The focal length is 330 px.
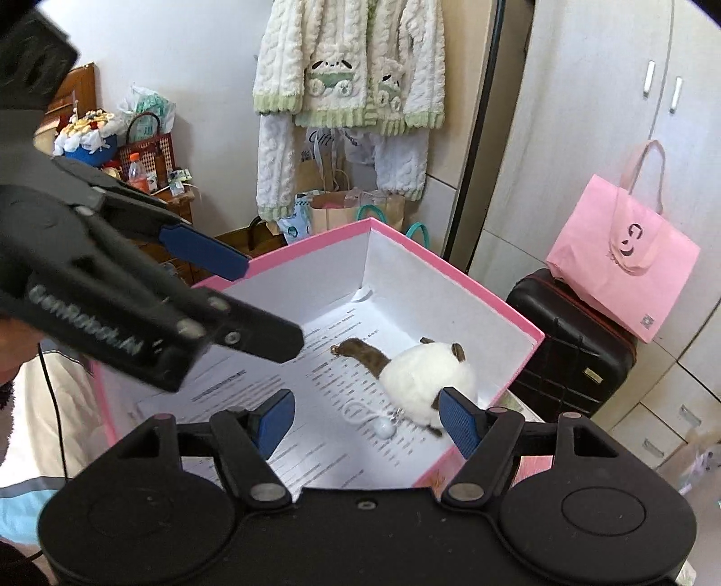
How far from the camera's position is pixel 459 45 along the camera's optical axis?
2.453 ft

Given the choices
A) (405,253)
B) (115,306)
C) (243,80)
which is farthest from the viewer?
(243,80)

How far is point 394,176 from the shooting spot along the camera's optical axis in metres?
1.081

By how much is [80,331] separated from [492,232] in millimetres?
989

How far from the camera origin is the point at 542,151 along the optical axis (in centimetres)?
68.4

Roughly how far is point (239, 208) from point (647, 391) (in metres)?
1.745

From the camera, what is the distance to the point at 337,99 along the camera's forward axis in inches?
28.56

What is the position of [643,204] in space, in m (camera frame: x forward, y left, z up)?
(0.514, -0.604, 0.251)

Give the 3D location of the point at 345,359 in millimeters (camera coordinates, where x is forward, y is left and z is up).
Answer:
(337, 20, -39)

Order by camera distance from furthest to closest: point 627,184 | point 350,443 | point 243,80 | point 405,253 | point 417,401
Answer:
point 243,80, point 627,184, point 405,253, point 350,443, point 417,401

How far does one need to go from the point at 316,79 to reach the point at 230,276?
754 mm

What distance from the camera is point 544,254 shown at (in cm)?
81.5

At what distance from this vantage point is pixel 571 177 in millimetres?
661

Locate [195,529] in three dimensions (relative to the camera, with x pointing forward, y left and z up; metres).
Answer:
(0.042, 0.028, -0.034)

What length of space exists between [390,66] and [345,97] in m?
0.176

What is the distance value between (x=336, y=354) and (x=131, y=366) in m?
0.268

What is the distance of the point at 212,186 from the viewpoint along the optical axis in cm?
128.9

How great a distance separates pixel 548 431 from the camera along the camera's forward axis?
3.31 inches

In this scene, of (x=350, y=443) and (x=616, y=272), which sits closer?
(x=350, y=443)

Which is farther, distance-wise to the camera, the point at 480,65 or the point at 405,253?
the point at 480,65

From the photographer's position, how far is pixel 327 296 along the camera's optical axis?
1.178 ft

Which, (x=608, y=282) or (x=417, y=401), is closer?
(x=417, y=401)

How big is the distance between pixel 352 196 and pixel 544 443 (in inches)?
44.64
